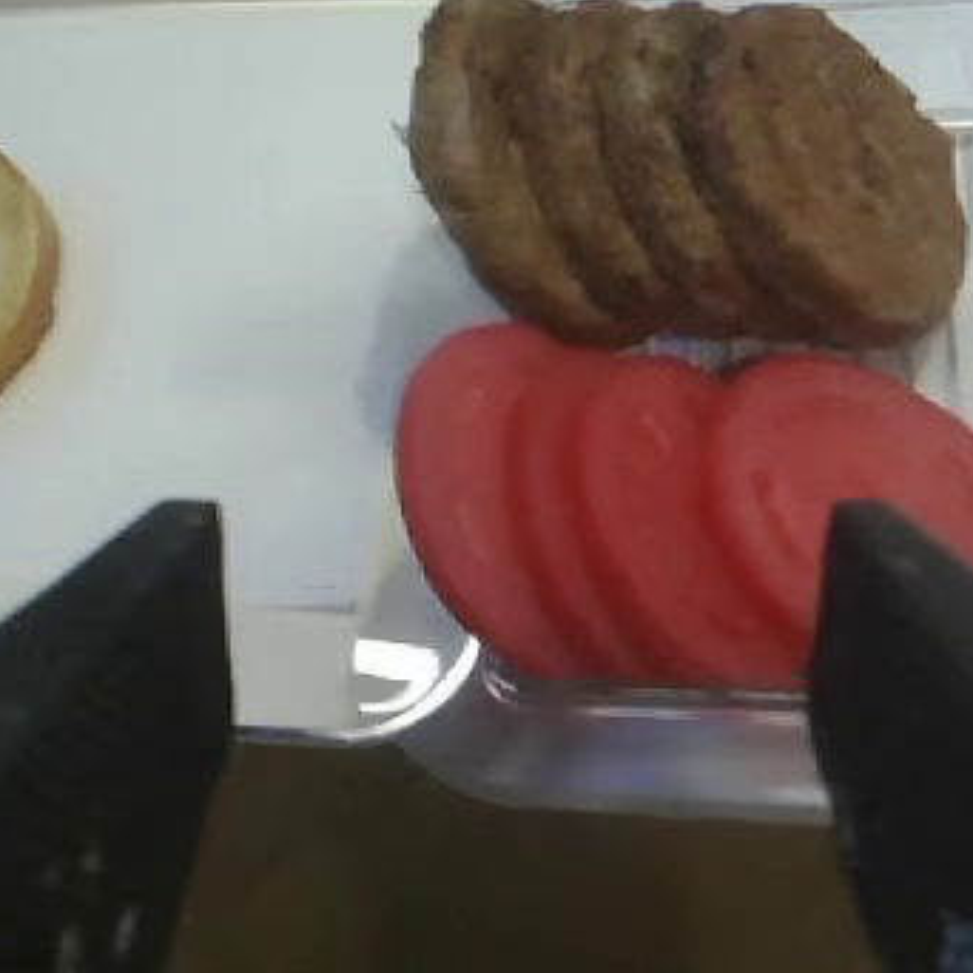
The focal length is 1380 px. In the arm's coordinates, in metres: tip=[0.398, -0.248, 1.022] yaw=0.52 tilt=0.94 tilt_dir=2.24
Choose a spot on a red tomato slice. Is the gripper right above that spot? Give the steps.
Red tomato slice: at (641, 433)
Where the gripper would land: (715, 934)
Error right in the image ≈ -0.005 m
Error up in the image ≈ 0.093 m
Image right, in the arm's axes = (cos(yaw), sin(yaw)) = (cos(0.52), sin(0.52)) = (0.868, 0.497)
Image up, in the arm's axes = (-sin(yaw), cos(yaw)) = (-0.497, 0.868)
Move = error right × image right + error up × image up = -0.005 × (0.868, 0.497) + 0.093 × (-0.497, 0.868) = (-0.051, 0.078) m
Goal = tip + move = (0.398, -0.248) + (-0.051, 0.078) = (0.347, -0.170) m
Distance to move = √((-0.051)² + 0.078²) = 0.093 m
Lined up (within 0.02 m)? 0.093 ≥ 0.02, so no
